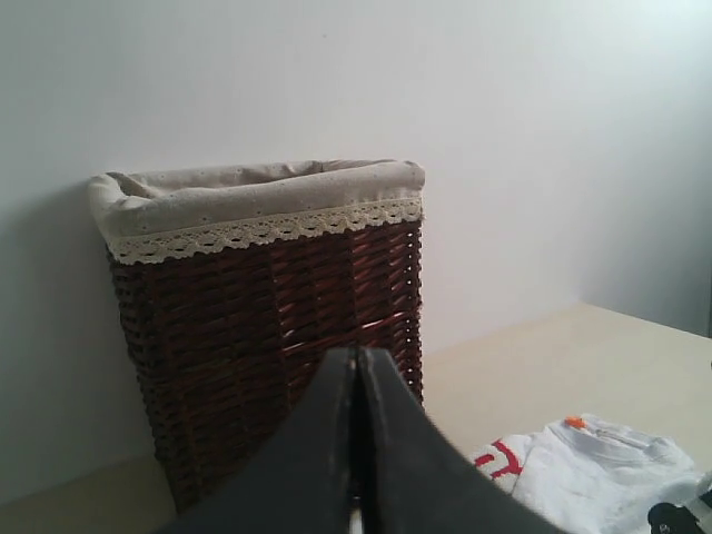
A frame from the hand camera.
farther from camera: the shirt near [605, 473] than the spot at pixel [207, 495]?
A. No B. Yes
B
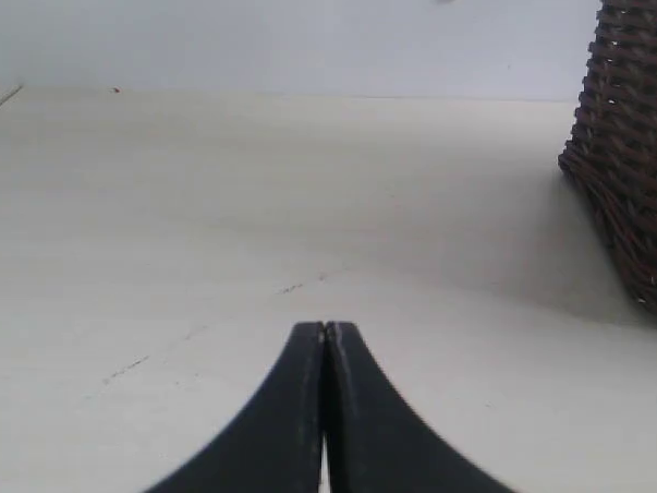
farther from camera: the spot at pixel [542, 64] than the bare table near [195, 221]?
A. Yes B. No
A
